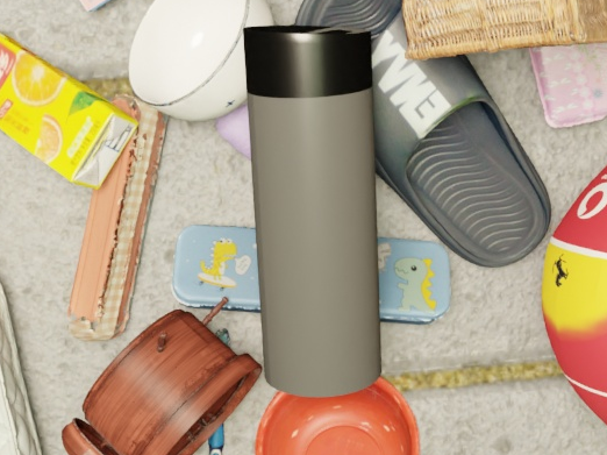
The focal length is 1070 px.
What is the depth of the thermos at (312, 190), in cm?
71.3
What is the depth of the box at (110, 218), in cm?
79.5
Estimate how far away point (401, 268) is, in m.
0.77
